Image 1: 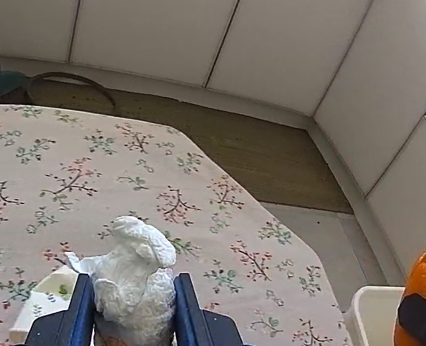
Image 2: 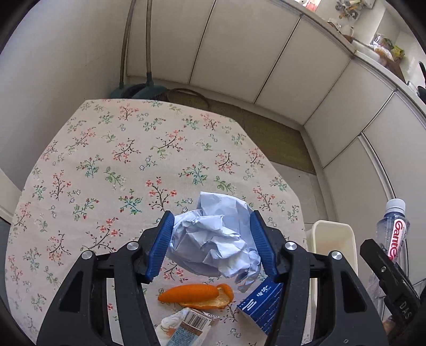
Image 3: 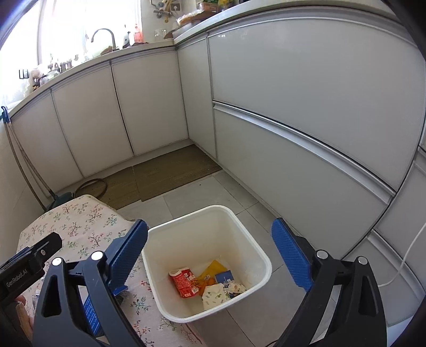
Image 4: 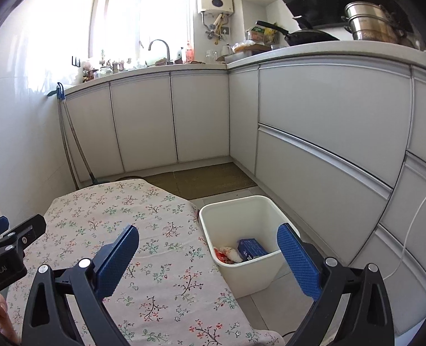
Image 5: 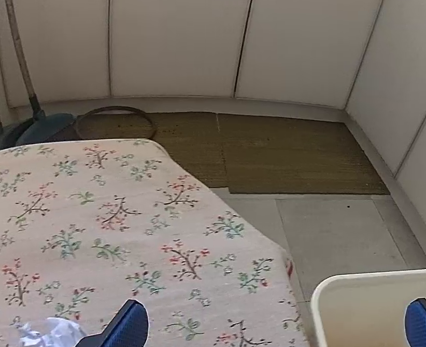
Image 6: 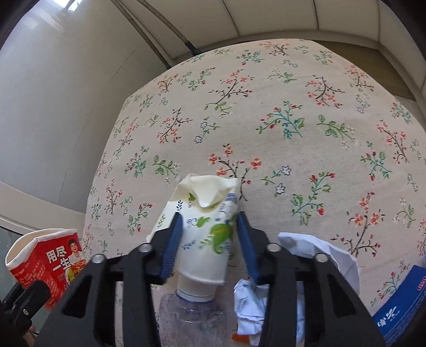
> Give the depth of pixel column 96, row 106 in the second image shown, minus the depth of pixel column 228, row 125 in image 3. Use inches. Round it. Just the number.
-13
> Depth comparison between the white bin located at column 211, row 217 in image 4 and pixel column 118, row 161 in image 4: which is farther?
pixel column 118, row 161 in image 4
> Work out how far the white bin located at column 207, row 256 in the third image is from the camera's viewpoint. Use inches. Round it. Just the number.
20
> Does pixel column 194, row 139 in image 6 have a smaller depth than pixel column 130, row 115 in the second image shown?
yes
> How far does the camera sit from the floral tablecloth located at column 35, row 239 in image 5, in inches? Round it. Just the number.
14
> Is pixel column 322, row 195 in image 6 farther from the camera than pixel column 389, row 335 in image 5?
no
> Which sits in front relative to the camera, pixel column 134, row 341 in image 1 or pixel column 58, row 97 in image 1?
pixel column 134, row 341 in image 1
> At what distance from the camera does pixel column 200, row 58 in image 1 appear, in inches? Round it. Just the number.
42
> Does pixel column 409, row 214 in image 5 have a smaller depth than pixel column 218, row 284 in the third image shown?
no
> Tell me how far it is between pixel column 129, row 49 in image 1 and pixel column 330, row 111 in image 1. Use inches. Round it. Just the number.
26
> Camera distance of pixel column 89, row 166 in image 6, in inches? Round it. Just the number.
16
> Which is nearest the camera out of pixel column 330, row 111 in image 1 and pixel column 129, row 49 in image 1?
pixel column 129, row 49 in image 1
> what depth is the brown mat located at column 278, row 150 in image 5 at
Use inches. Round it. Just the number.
39
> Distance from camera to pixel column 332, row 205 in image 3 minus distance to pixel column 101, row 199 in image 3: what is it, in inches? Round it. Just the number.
-20
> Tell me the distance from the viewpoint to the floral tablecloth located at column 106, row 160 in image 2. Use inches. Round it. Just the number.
10
